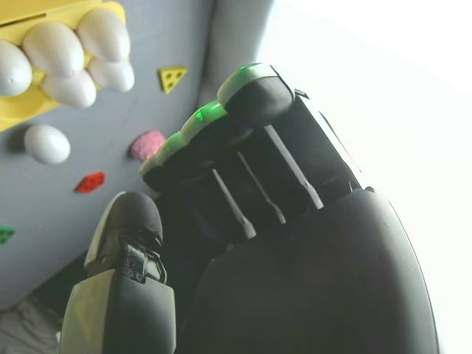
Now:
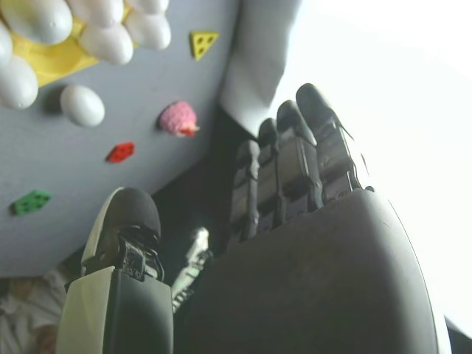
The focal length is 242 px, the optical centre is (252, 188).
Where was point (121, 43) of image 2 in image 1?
[82, 90]
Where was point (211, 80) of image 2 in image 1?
[183, 110]
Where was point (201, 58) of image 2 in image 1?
[171, 91]
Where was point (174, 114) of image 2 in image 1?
[145, 144]
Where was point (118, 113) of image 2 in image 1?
[86, 146]
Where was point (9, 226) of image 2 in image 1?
out of view
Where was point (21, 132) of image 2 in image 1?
out of view
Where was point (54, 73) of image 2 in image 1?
[17, 117]
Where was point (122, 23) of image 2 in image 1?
[84, 69]
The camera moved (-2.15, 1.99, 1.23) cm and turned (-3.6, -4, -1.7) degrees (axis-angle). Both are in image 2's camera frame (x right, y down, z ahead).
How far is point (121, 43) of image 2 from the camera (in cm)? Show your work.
In image 1: (82, 90)
Lens distortion: small
With the camera's turn undone = (82, 90) rotated by (3.6, 4, 1.7) degrees = (105, 72)
Shift in y = 72 - 43 = 29 px
Pixels from centre = 72 - 188 = -116 px
Depth = (focal length * move down - pixels from centre * move ahead) / shift = (242 * 1.99 - (-116) * 1.23) / 29 = (481.58 - (-142.68)) / 29 = 624.26 / 29 = 21.5 cm
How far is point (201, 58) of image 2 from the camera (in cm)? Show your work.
In image 1: (171, 91)
Lens distortion: small
With the camera's turn undone = (171, 91) rotated by (3.6, 4, 1.7) degrees = (191, 73)
Shift in y = 73 - 58 = 15 px
Pixels from centre = 73 - 188 = -115 px
Depth = (focal length * move down - pixels from centre * move ahead) / shift = (242 * 1.99 - (-115) * 1.23) / 15 = (481.58 - (-141.45)) / 15 = 623.03 / 15 = 41.5 cm
